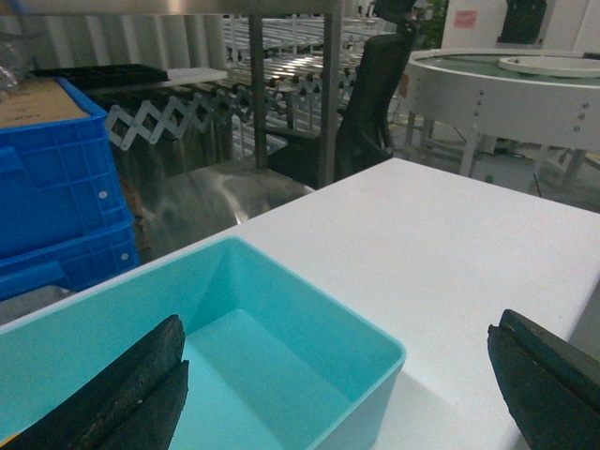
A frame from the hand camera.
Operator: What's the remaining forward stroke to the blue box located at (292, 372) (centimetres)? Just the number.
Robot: 18.4
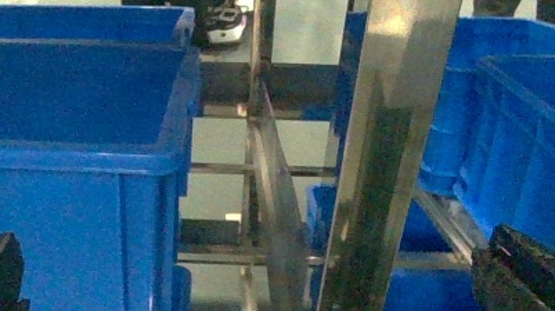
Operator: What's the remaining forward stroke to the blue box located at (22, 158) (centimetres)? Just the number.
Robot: 22.6
